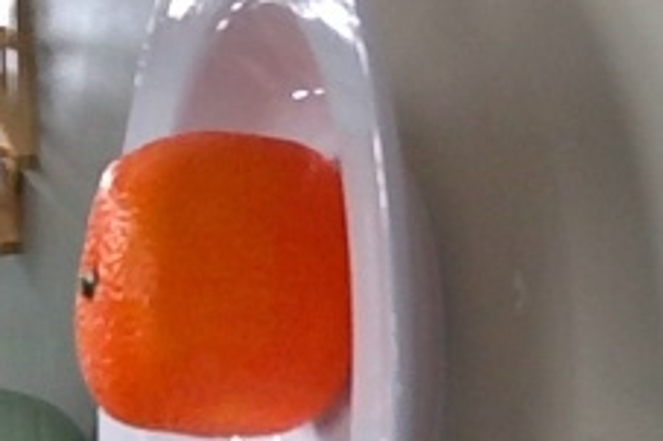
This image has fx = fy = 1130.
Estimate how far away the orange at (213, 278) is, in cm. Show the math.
Actual span ~ 6.3 cm
Opposite edges: (213, 132), (213, 433)
Span in the image = 433 - 132 = 301 px
Distance = focal length * actual span / span in the image = 1130 * 6.3 / 301 = 23.7 cm
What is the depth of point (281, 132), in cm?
28.8
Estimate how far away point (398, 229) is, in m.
0.158
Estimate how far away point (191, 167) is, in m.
0.232
